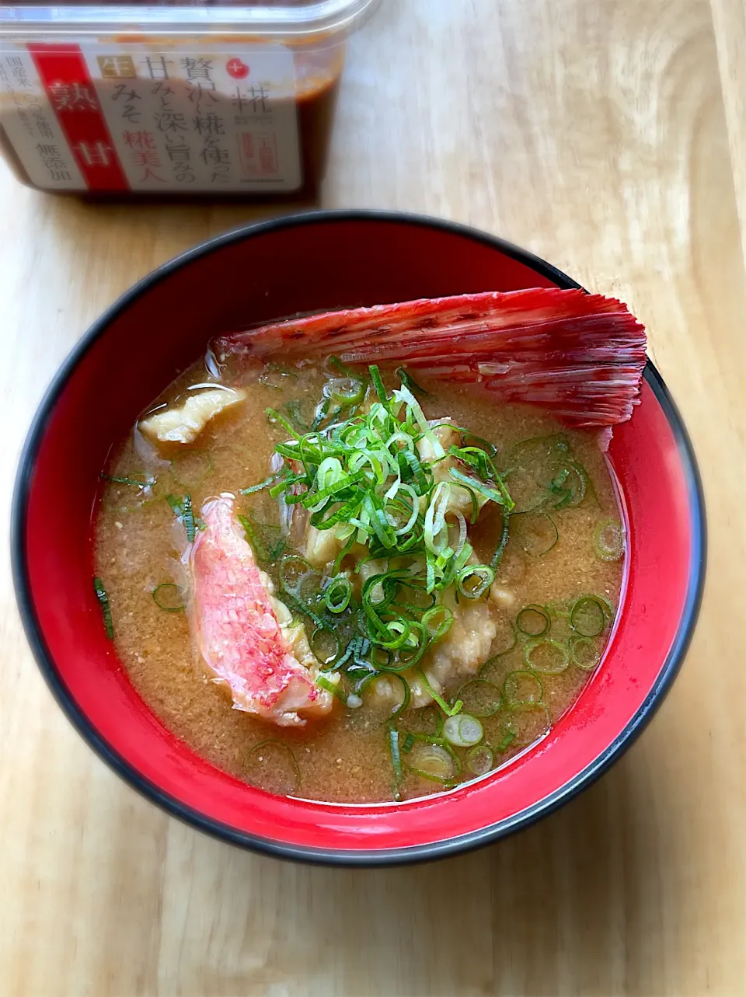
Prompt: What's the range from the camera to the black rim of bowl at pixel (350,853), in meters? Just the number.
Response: 0.223

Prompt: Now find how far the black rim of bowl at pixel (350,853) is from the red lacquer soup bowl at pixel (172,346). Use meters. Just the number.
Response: 0.111

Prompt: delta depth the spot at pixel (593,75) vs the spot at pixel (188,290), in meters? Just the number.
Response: 0.048

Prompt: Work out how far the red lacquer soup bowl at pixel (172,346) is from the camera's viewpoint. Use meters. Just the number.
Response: 0.268

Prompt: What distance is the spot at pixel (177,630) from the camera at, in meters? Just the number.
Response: 0.259

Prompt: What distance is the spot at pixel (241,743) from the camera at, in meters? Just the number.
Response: 0.251

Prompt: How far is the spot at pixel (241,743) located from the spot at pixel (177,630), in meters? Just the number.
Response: 0.026

